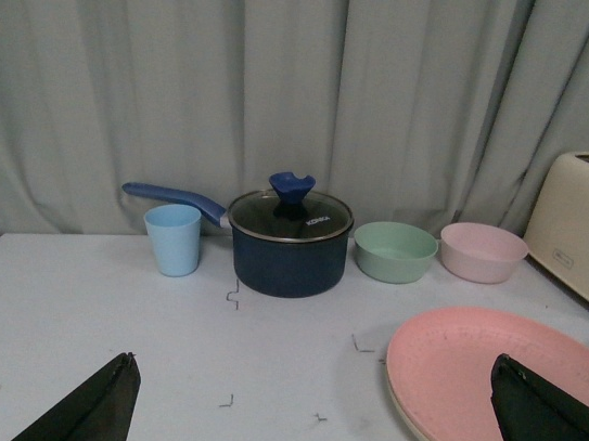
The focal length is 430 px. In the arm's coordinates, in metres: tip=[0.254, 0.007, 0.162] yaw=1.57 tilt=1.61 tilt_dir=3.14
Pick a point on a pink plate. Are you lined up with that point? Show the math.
Pink plate: at (444, 351)
Where the gripper would land if it went straight down: below the picture
Offset right in the picture ≈ 0.196 m
Offset up in the picture ≈ 0.293 m
Picture right, in the arm's axes = (cos(yaw), sin(yaw)) = (cos(1.57), sin(1.57)) = (0.001, 1.000)
Picture up, in the arm's axes = (-sin(yaw), cos(yaw)) = (-1.000, 0.001)
Move = offset right × picture right + offset up × picture up = 0.196 × (0.001, 1.000) + 0.293 × (-1.000, 0.001) = (-0.293, 0.196) m
New position = tip + move = (0.254, 0.007) + (-0.293, 0.196) = (-0.039, 0.203) m
Distance to move = √((-0.293)² + 0.196²) = 0.353 m
Lined up (within 0.02 m)? 0.353 ≥ 0.02, so no
